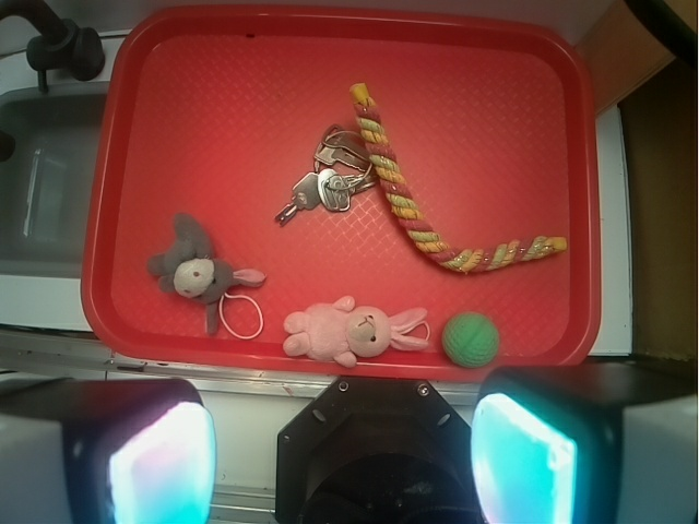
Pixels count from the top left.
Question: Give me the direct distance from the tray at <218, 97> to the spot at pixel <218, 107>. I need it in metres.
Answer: roughly 0.009 metres

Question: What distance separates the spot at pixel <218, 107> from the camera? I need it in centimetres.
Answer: roughly 31.0 centimetres

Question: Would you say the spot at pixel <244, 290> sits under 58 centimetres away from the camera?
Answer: yes

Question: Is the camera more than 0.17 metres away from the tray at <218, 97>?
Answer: yes

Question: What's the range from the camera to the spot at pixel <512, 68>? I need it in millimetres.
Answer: roughly 300 millimetres

